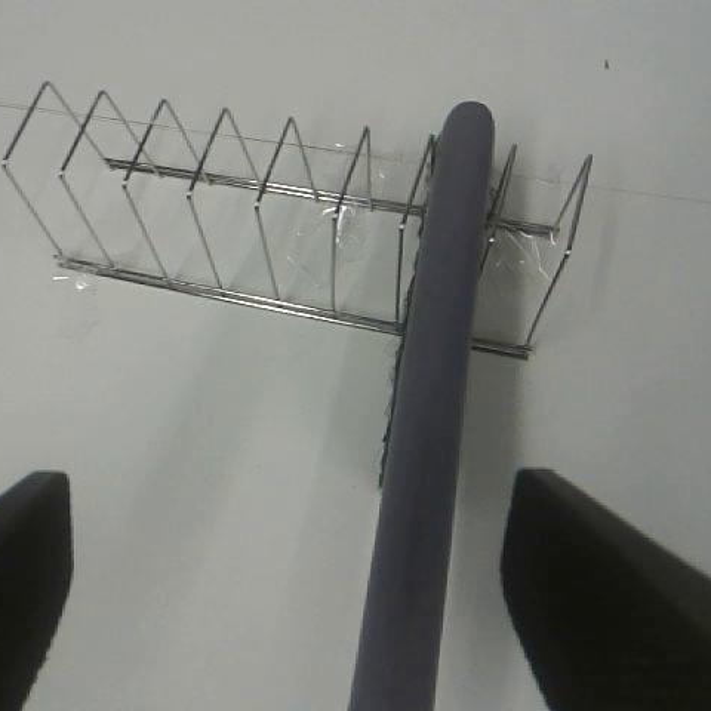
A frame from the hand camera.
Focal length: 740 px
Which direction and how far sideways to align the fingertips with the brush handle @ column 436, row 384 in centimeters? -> 6.4 right
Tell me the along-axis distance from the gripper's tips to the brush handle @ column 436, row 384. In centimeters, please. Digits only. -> 17.1
